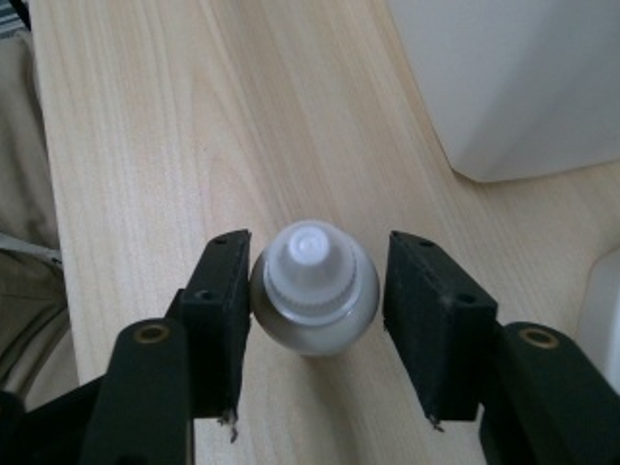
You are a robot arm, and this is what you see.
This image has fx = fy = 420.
From the camera's viewpoint, is point (70,140) closer in than point (549,285)? Yes or no?
Answer:
No
what depth is point (14,316) at
Answer:
0.238 meters
Which is the more distant of point (320,425) and point (557,378)?
Answer:
Point (320,425)
